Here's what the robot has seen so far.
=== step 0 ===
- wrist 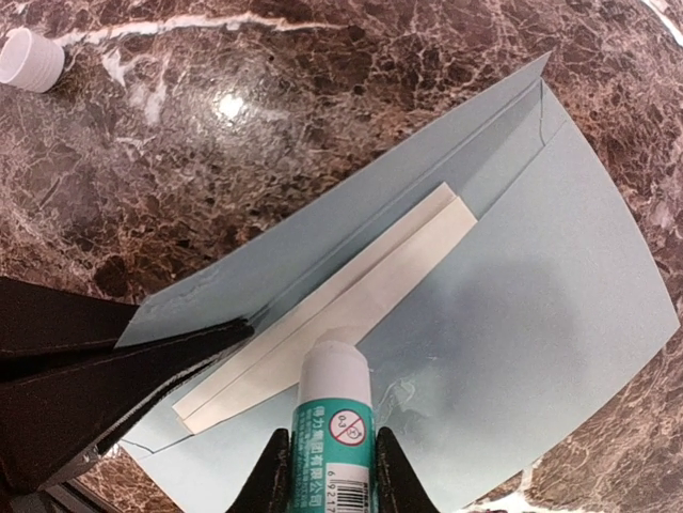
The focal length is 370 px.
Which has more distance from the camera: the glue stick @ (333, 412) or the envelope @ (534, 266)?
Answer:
envelope
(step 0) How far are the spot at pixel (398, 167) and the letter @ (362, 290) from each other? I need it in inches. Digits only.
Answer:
1.5
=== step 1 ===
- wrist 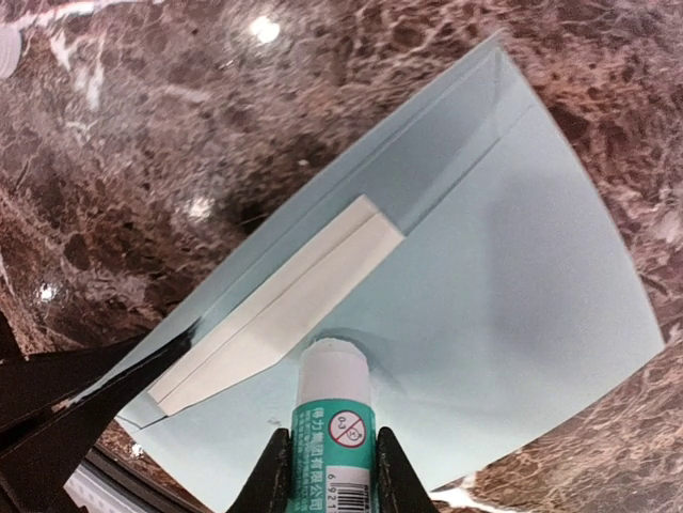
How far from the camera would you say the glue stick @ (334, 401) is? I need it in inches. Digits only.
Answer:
3.5
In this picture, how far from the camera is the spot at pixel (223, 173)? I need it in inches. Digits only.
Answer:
4.0
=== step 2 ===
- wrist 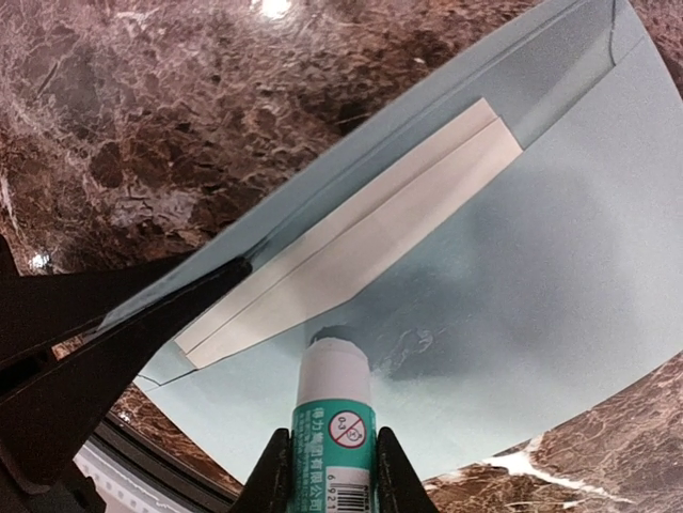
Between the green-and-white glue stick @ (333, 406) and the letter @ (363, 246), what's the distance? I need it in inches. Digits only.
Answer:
1.7
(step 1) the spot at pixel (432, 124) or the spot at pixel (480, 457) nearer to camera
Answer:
spot at pixel (432, 124)
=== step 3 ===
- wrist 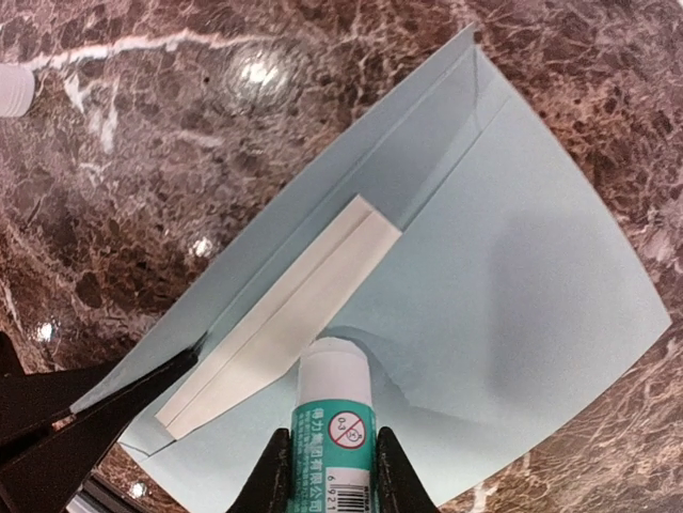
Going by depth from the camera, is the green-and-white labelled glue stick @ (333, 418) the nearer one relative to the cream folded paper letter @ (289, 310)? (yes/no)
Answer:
Yes
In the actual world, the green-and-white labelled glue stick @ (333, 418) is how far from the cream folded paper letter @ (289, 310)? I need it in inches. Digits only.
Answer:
1.5
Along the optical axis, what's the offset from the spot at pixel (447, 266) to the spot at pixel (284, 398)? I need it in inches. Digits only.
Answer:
0.8
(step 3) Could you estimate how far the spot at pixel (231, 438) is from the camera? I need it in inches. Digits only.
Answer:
5.1
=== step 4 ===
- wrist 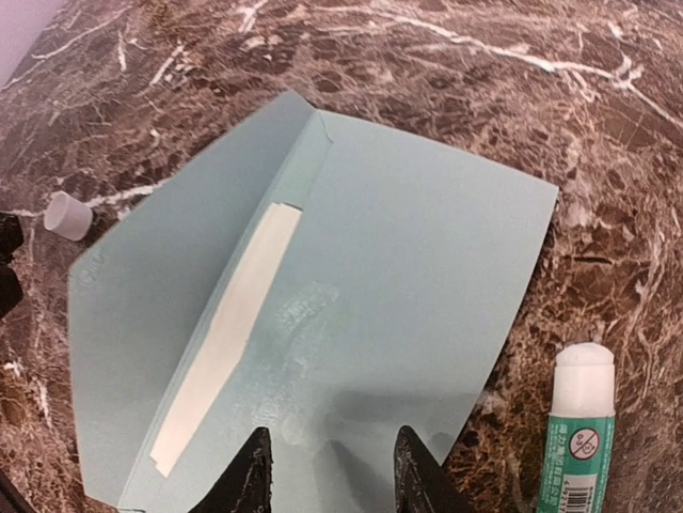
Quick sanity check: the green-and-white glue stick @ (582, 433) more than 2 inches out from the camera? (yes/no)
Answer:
Yes
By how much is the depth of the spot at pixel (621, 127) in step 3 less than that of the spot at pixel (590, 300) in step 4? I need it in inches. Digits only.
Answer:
1.3
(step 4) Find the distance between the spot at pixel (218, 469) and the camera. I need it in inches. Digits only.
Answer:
4.8
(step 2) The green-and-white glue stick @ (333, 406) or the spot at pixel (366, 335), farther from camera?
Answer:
spot at pixel (366, 335)
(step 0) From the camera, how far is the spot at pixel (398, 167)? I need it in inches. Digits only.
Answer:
4.2
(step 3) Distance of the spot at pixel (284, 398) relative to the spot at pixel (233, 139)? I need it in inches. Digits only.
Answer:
3.4
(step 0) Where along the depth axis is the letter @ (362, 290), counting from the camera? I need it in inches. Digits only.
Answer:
4.4
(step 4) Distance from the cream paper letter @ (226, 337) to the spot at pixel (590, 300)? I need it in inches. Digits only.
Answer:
5.5
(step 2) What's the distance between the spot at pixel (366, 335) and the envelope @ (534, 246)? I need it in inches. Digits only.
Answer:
2.2
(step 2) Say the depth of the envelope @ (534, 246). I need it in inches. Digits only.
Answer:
3.5
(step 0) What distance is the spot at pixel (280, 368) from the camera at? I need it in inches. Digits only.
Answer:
4.6
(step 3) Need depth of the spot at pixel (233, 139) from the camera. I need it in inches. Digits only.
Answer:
4.1
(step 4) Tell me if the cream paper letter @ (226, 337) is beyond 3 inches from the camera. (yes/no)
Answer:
Yes
